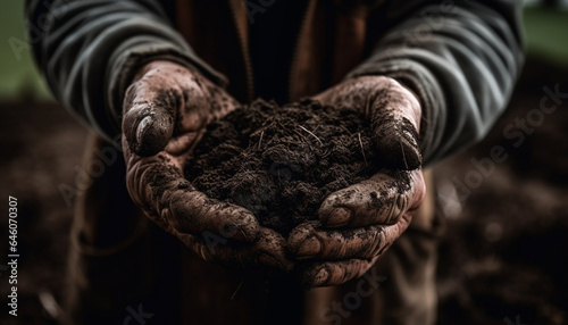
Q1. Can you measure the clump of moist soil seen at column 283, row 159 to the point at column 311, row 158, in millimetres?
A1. 21 mm

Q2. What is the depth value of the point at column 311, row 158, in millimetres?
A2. 435 mm

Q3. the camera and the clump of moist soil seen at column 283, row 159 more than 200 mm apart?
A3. Yes

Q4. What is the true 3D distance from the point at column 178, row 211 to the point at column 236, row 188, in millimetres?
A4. 40 mm

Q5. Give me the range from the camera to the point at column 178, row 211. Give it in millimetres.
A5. 389 mm

